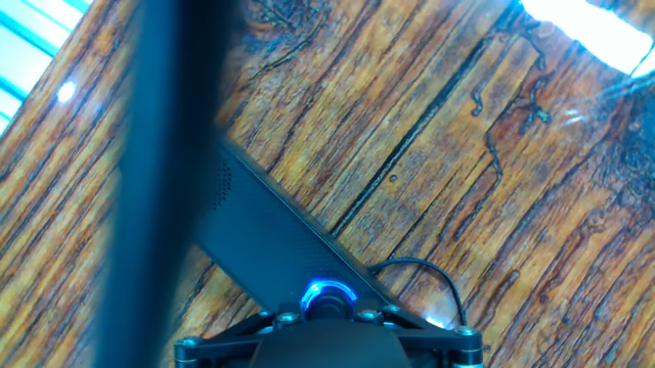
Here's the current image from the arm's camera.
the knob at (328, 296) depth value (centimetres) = 28
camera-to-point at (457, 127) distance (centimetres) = 35
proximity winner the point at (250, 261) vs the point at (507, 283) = point at (250, 261)
